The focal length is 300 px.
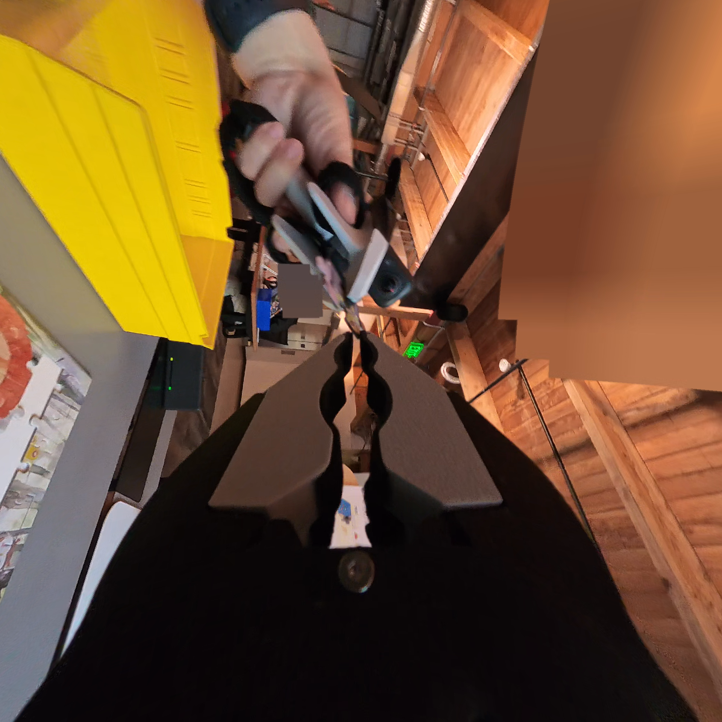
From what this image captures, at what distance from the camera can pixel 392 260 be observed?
11.42 inches

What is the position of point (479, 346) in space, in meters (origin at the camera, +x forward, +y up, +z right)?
(4.089, 0.190, 1.601)

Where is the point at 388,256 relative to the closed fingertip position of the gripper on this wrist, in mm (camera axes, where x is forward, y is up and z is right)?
(136, 87, 28)

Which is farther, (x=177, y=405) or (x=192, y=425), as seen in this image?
(x=192, y=425)

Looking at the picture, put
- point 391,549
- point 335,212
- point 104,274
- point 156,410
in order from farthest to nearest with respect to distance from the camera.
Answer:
point 156,410 > point 104,274 > point 335,212 > point 391,549

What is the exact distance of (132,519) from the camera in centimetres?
43.1

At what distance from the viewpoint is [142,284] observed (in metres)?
0.302

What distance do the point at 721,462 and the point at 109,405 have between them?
2888 mm

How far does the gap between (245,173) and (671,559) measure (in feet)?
9.465

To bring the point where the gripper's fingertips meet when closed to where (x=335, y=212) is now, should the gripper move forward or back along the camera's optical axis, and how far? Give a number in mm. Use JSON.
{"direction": "forward", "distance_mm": 24}

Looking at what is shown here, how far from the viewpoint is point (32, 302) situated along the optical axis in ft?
0.773

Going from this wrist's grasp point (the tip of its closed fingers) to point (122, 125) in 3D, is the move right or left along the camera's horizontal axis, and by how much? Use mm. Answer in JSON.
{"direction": "left", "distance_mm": 143}

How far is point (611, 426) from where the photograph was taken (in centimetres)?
229.8

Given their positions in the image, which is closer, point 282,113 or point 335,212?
point 335,212

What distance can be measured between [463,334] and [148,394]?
4.256m

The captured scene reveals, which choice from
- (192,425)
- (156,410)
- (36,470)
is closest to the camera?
(36,470)

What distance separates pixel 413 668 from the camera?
0.041 m

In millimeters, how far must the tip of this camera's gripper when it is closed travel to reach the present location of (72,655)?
129

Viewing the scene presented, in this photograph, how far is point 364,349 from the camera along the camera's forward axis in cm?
12.6

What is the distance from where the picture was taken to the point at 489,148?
2700 millimetres

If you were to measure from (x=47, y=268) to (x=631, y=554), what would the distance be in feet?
11.029

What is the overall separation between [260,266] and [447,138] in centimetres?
412.8

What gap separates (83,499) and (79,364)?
14.5 centimetres

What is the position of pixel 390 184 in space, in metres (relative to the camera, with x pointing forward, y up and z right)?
(3.078, 1.798, 0.300)

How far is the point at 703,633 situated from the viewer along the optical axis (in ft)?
5.455

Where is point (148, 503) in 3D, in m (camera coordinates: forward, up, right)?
(0.065, -0.031, -0.045)

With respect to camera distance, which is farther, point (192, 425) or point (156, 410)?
point (192, 425)
